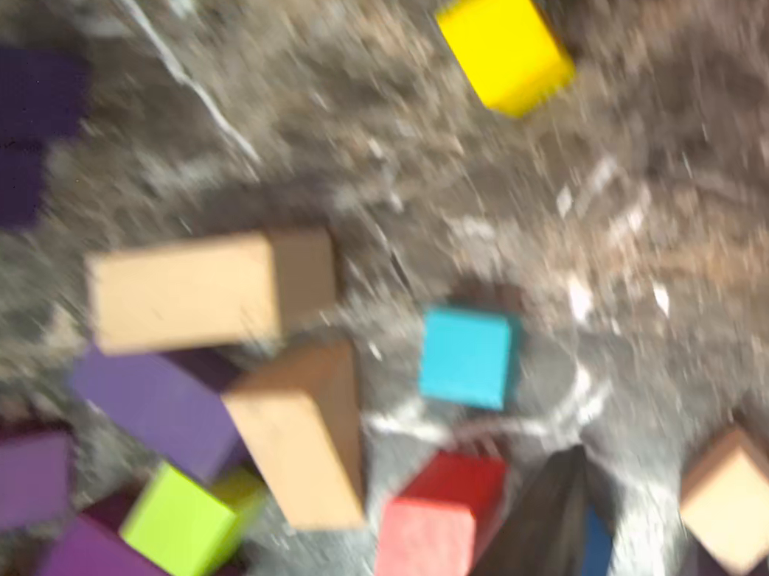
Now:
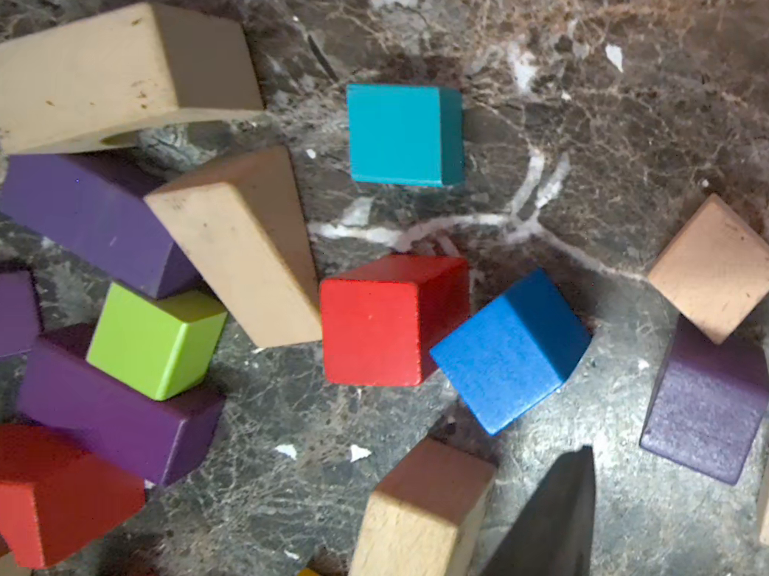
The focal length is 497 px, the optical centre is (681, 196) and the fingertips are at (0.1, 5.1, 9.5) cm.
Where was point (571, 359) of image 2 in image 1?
[597, 567]
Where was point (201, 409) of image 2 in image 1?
out of view
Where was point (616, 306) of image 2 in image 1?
[640, 517]
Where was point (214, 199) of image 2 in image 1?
[289, 405]
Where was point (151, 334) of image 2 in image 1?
[196, 520]
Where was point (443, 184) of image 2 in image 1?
[501, 405]
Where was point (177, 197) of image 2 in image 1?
[253, 398]
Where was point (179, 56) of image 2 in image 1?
[284, 282]
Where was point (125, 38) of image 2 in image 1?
[242, 266]
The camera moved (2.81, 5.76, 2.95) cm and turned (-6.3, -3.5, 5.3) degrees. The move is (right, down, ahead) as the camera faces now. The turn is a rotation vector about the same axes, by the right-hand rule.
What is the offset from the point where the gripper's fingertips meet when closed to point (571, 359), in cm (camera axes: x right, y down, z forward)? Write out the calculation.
Same point in image 1: (597, 567)
Lens distortion: small, but non-square pixels can throw off triangulation
Depth ≈ 15.2 cm
Right of the camera ≈ -3.3 cm
Down from the camera ≈ 4.6 cm
From the fingertips = (right, down, depth) - fingertips = (-3.3, 4.6, 15.2) - (0.1, 5.1, 9.5) = (-3.4, -0.5, 5.7) cm
Between the fingers? no
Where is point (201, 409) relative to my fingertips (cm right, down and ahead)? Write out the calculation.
Same point in image 1: out of view, so can't triangulate
Depth ≈ 17.5 cm
Right of the camera ≈ -17.0 cm
Down from the camera ≈ 7.0 cm
From the fingertips = (right, down, depth) - fingertips = (-17.0, 7.0, 17.5) - (0.1, 5.1, 9.5) = (-17.1, 1.9, 8.0) cm
Between the fingers? no
